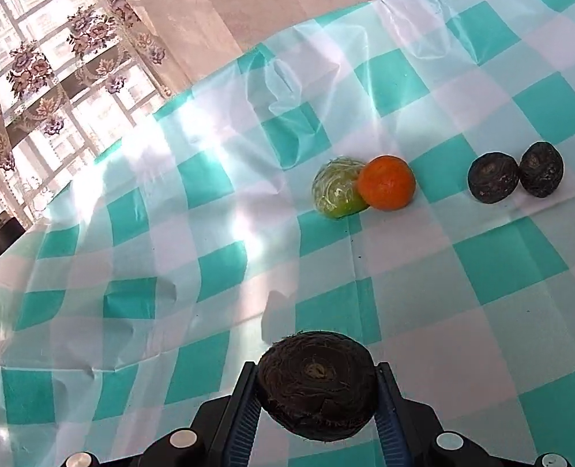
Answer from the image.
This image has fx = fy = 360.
What's the depth of the spot at (200, 49) in this frame in mm?
=> 871
The dark fruit at (317, 390) from the spot at (316, 84), distance in mm?
=> 300
checking depth order, the spot at (409, 135) or the dark fruit at (317, 390) nearer the camera?
=> dark fruit at (317, 390)
From where this photo was taken, how far away is the spot at (233, 402) in mm?
=> 89
